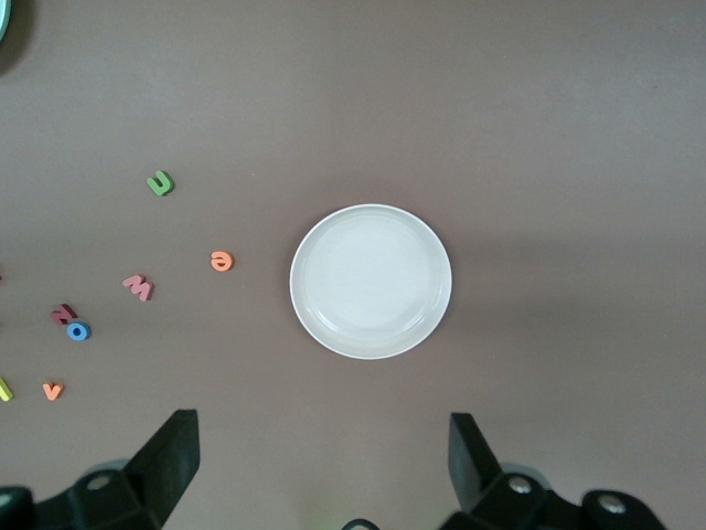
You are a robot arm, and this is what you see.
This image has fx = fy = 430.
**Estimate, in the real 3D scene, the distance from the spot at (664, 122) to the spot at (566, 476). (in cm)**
roughly 49.6 centimetres

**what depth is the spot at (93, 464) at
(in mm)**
Its depth is about 622 millimetres.

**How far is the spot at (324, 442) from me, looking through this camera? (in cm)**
Estimated at 61.0 centimetres.

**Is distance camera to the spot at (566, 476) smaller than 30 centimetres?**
nope

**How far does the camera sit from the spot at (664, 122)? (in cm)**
I'd estimate 49.7 centimetres.

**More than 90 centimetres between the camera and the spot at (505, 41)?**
nope

